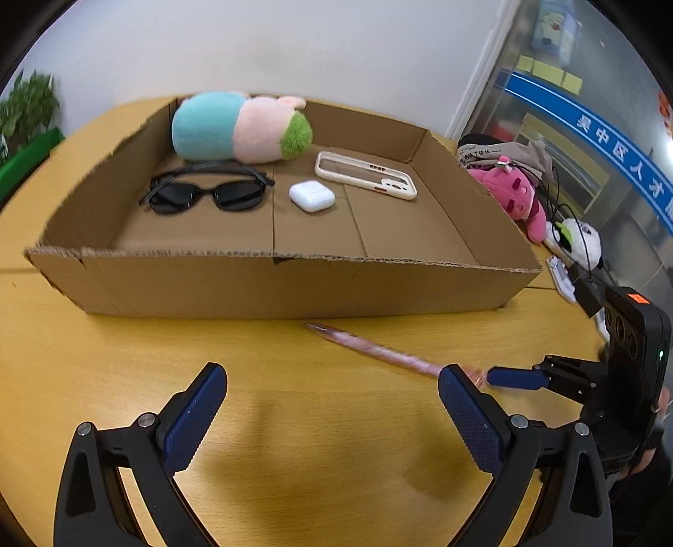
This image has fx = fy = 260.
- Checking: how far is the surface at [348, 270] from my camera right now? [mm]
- The camera is 137 mm from the surface at [348, 270].
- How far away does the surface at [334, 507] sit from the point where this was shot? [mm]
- It's 119 mm away.
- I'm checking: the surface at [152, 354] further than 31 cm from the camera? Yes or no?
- no
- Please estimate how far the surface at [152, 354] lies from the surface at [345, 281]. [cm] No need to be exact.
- 14 cm or so.
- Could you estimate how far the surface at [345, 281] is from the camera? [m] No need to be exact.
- Roughly 0.15 m.
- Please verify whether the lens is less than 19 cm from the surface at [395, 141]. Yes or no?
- no
